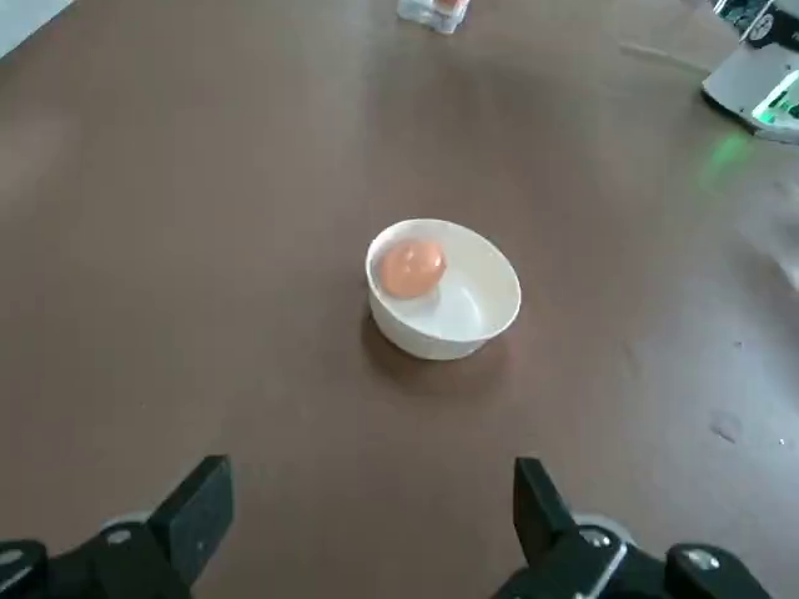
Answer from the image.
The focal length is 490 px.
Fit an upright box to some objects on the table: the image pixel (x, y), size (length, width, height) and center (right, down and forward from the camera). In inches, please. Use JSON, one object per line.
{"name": "white bowl", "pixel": [478, 295], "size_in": [4.7, 4.2, 1.8], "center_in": [1.2, -0.2, 15.1]}

